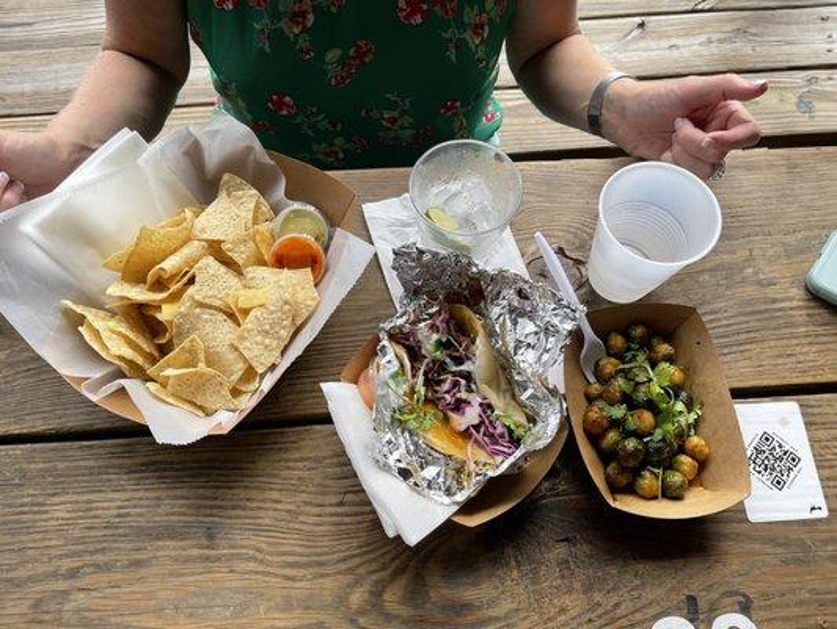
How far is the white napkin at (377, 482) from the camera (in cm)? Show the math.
Endpoints: (320, 384), (441, 524)
Actual size ≈ 20.1 cm
Apparent size = √((441 - 320)² + (524 - 384)²) = 185 px
Focal length ≈ 680 px
Depth = focal length × actual size / apparent size = 680 × 20.1 / 185 = 73.9 cm
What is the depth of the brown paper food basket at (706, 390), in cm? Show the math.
Endpoints: (658, 303), (658, 520)
Actual size ≈ 24.9 cm
Apparent size = 520 - 303 = 217 px
Depth = focal length × actual size / apparent size = 680 × 24.9 / 217 = 78.0 cm
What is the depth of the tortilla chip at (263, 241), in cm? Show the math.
Endpoints: (259, 224), (270, 264)
Actual size ≈ 5.3 cm
Apparent size = √((270 - 259)² + (264 - 224)²) = 41 px
Depth = focal length × actual size / apparent size = 680 × 5.3 / 41 = 87.9 cm
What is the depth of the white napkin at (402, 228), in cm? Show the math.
Endpoints: (378, 261), (511, 229)
Actual size ≈ 18.8 cm
Apparent size = √((511 - 378)² + (261 - 229)²) = 137 px
Depth = focal length × actual size / apparent size = 680 × 18.8 / 137 = 93.3 cm
